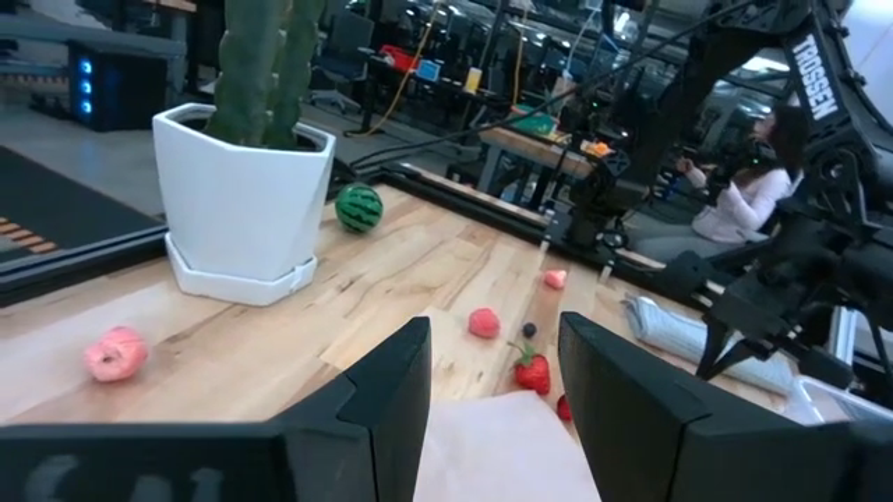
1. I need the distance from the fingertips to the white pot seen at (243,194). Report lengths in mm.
about 294 mm
